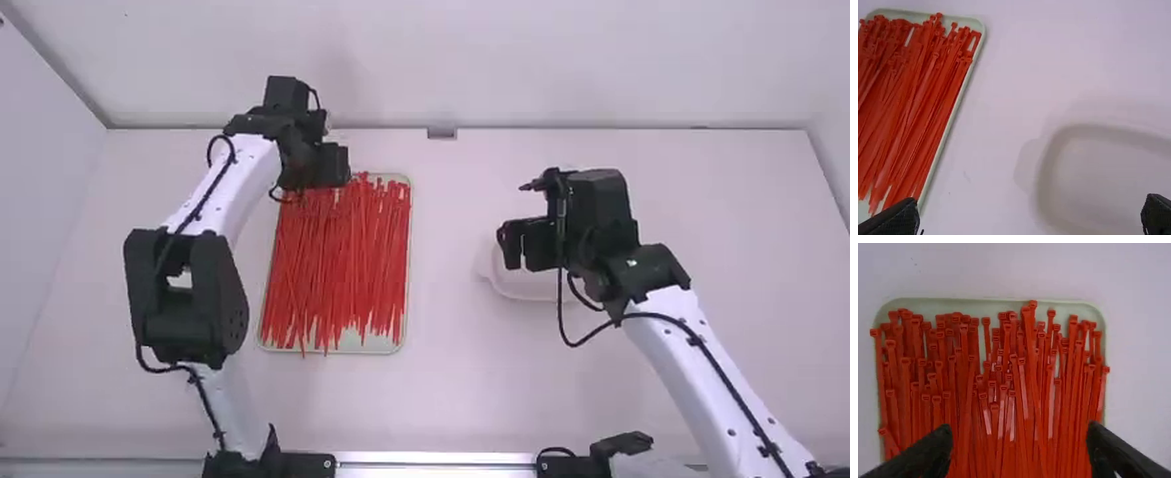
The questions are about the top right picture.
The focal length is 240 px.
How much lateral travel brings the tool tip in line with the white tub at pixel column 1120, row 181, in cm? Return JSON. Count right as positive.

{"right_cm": 11.0}

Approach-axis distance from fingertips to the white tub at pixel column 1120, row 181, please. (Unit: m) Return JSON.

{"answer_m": 0.160}

